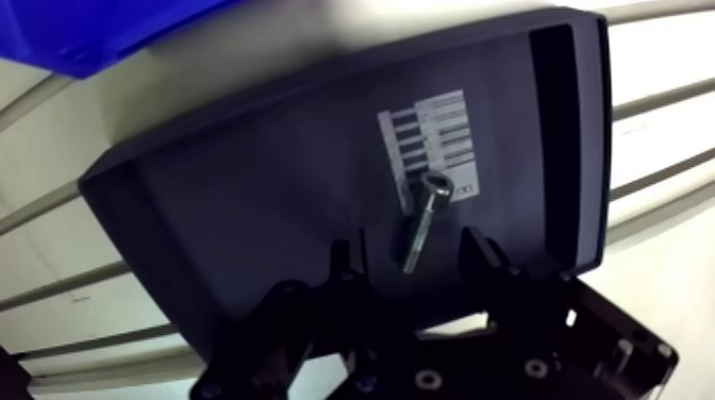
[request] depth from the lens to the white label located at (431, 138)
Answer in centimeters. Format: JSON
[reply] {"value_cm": 16.3}
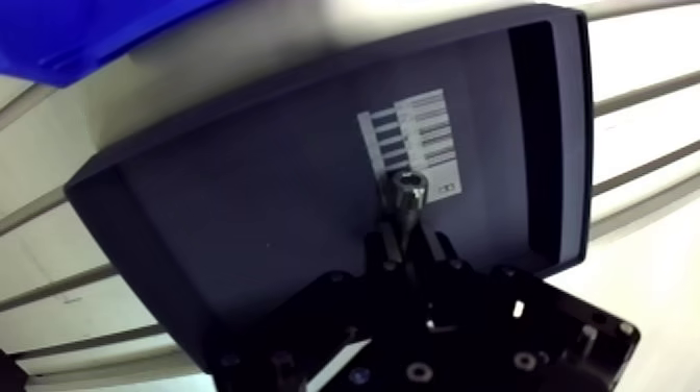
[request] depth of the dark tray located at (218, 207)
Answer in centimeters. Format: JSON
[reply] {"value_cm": 17.0}
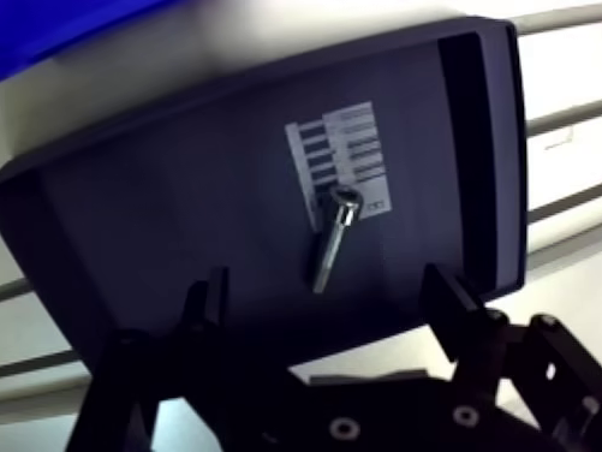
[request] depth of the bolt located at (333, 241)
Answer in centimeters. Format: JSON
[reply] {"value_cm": 19.4}
